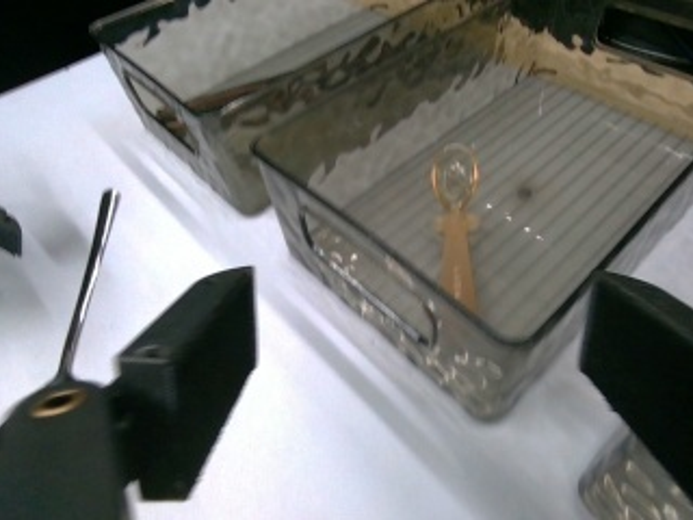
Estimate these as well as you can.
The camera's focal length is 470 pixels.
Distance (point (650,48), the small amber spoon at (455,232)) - 18.5cm
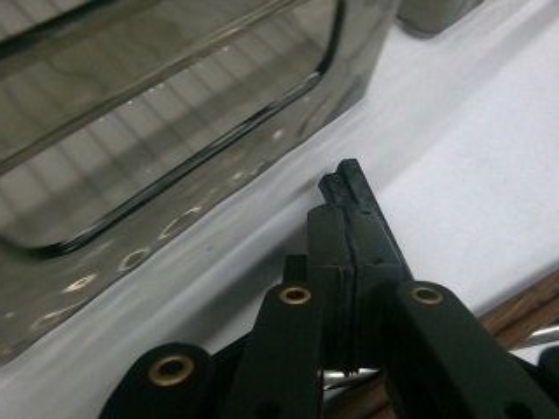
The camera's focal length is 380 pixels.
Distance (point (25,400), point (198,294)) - 5.0cm
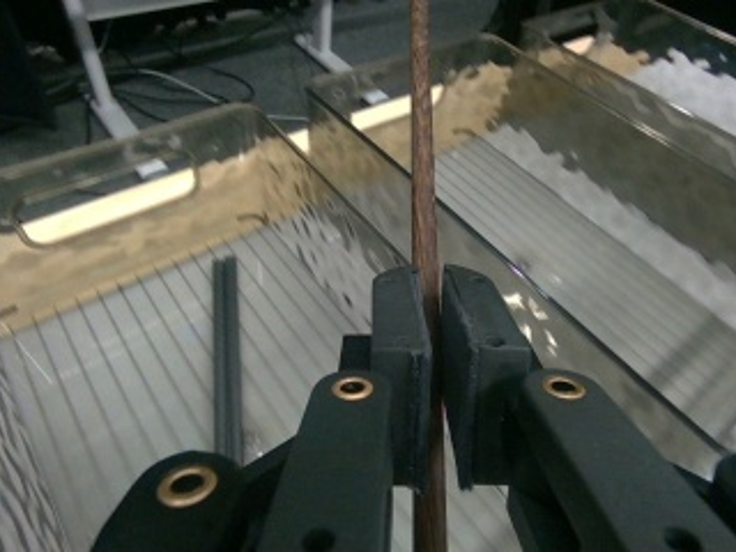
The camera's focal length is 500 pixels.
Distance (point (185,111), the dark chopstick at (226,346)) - 145.5cm
